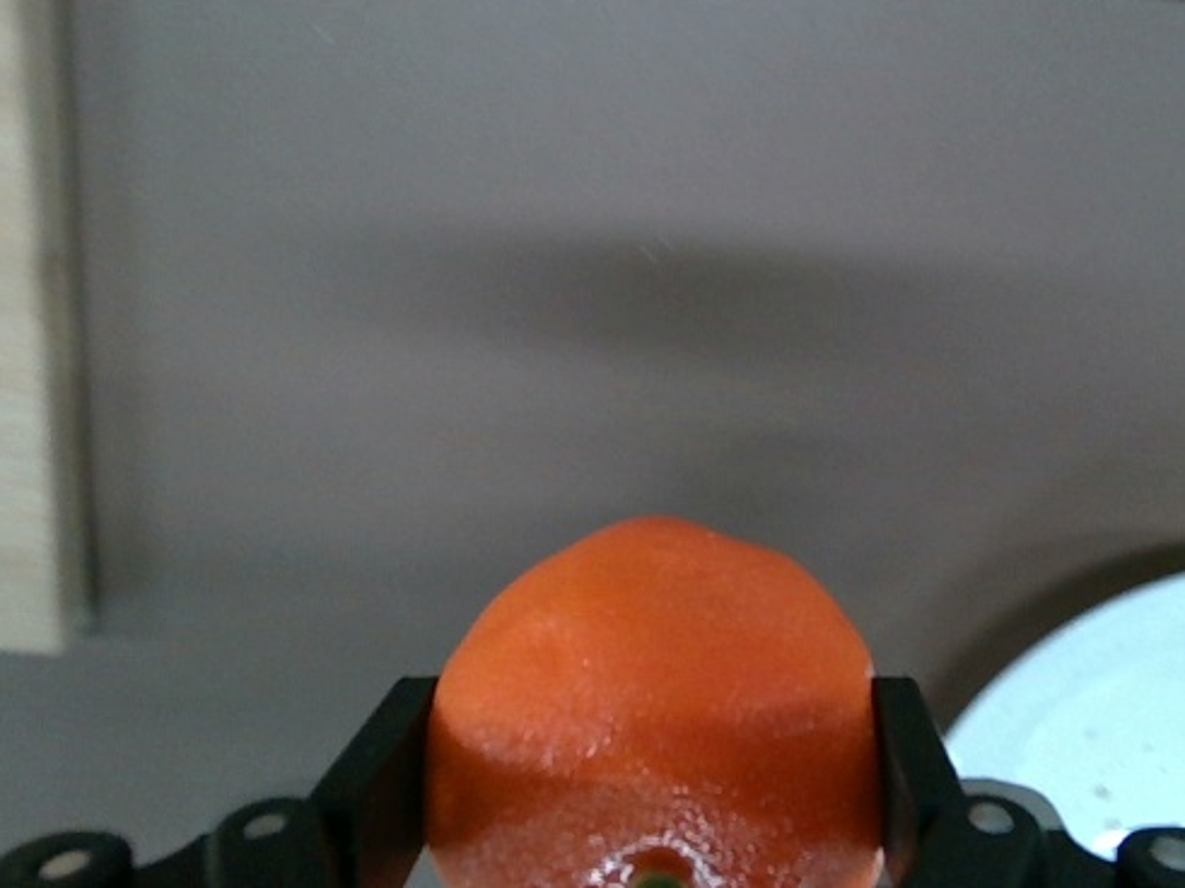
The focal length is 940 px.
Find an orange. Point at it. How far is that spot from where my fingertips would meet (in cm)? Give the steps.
Where the fingertips would meet: pixel (656, 713), depth ≈ 16.4 cm
Orange: pixel (655, 746), depth ≈ 12.3 cm
Ahead = object depth − fingertip depth = 12.3 − 16.4 = -4.1 cm
Right of the fingertips ≈ 0.2 cm
Down from the fingertips ≈ -1.1 cm
Total distance = √(ahead² + right² + down²) = √((-4.1)² + 0.2² + (-1.1)²) = 4.2 cm
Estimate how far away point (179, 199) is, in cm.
26.7
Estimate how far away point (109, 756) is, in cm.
31.7
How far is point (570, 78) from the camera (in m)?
0.26
